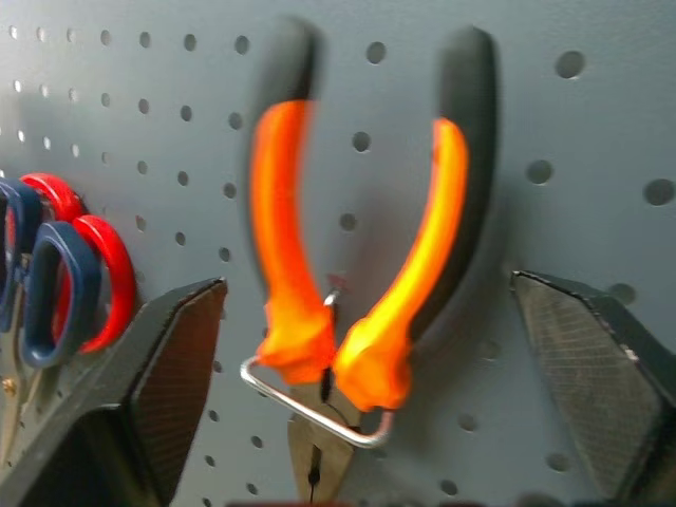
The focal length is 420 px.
Operator: What depth does the camera see point (94,204) at?
Robot: ~19.2 cm
Operator: What depth does the camera see point (344,33) at?
Robot: ~12.1 cm
Operator: What depth does the camera see point (506,252) at?
Robot: ~10.8 cm
Operator: What depth does the camera see point (179,88) at?
Robot: ~15.4 cm
Operator: What depth does the camera see point (324,431) at?
Robot: ~12.9 cm
Operator: What depth does the camera see point (307,81) at?
Robot: ~9.7 cm
